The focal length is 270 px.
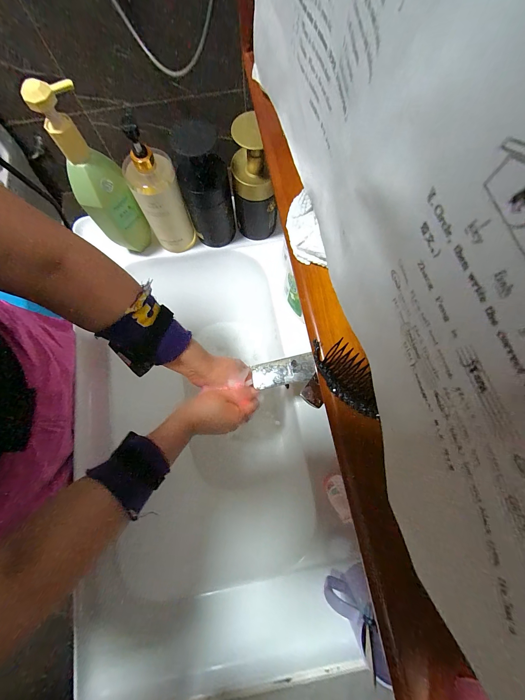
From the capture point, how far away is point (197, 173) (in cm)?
43.7

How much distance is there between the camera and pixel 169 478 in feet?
1.861

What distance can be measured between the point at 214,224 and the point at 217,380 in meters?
0.305

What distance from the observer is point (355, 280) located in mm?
102

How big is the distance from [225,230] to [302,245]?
347 mm

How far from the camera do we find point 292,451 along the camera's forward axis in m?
0.556

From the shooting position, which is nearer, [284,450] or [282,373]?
[282,373]

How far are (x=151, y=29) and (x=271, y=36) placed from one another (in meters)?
1.339

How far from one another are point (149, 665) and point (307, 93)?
2.107ft

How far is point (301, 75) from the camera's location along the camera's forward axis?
0.121 meters

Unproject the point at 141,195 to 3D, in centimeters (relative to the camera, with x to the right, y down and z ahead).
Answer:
(-19.0, -24.3, 42.6)

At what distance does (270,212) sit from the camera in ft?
1.698

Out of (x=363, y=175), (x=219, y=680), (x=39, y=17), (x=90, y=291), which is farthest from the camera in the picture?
(x=39, y=17)

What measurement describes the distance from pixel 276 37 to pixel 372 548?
1.039 ft

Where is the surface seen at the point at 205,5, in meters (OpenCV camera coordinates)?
(-0.188, -1.126, 0.886)

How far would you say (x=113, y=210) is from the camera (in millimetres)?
437

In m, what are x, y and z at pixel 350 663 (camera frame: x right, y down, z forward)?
(0.120, 0.428, 0.370)

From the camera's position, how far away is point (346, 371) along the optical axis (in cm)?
20.6

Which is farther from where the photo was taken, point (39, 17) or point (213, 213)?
point (39, 17)

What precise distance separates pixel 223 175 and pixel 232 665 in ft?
2.410

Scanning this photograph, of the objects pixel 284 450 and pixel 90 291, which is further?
pixel 284 450

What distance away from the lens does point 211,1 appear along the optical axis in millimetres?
861

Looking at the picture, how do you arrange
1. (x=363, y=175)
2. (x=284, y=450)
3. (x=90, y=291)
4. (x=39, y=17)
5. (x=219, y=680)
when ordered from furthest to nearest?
(x=39, y=17)
(x=284, y=450)
(x=219, y=680)
(x=90, y=291)
(x=363, y=175)
